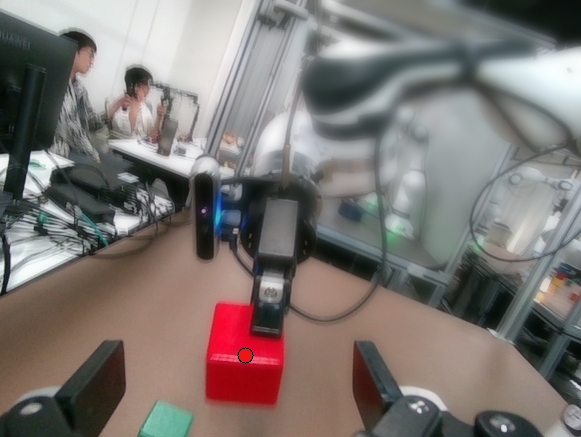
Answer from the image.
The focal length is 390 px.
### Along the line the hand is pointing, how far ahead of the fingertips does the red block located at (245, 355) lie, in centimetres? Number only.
12.3

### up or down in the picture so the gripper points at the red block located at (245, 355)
down

